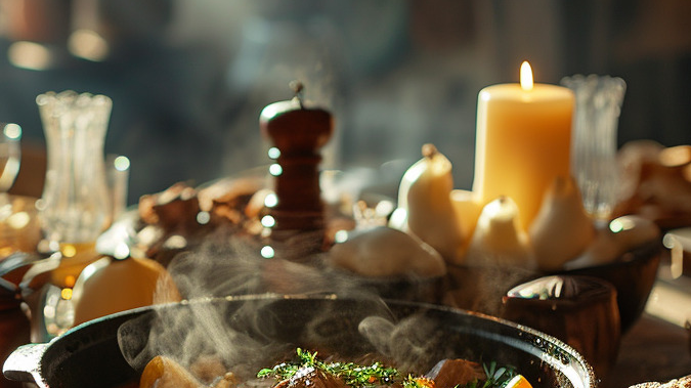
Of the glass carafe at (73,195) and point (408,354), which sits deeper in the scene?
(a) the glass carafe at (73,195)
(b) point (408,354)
(a) the glass carafe at (73,195)
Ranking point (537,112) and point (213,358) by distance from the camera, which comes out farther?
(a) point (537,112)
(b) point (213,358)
(a) point (537,112)
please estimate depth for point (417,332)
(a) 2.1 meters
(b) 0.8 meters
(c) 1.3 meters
(c) 1.3 meters
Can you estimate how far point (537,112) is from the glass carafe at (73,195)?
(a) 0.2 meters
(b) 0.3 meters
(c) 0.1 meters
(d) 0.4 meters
(d) 0.4 meters
